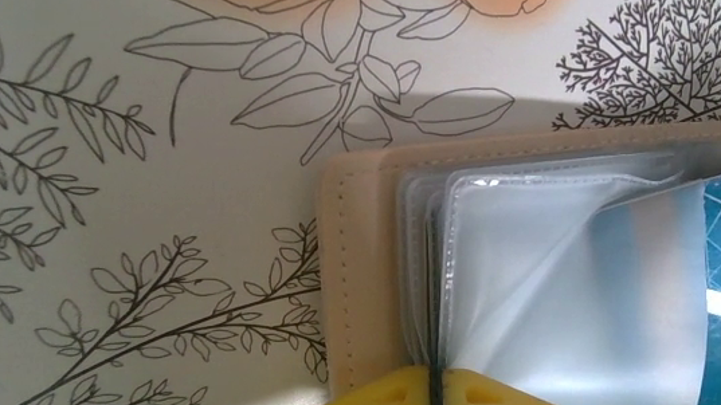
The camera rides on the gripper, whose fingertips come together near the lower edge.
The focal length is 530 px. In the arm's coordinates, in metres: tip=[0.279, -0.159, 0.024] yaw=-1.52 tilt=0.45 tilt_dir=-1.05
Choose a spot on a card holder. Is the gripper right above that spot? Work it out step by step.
Card holder: at (357, 283)
Spot straight below the gripper: (422, 376)
Error right in the image: about -0.010 m
Error up in the image: about 0.020 m
Image right, in the arm's axes = (cos(yaw), sin(yaw)) = (cos(-1.52), sin(-1.52)) = (0.051, -0.999)
Image up, in the arm's axes = (-sin(yaw), cos(yaw)) = (0.999, 0.051)
Move = error right * image right + error up * image up = -0.010 * (0.051, -0.999) + 0.020 * (0.999, 0.051) = (0.019, 0.011) m
New position = tip + move = (0.279, -0.159) + (0.019, 0.011) = (0.298, -0.148) m
Length of the move = sqrt(0.019^2 + 0.011^2) = 0.022 m
Lined up (within 0.02 m)? 0.022 >= 0.02, so no
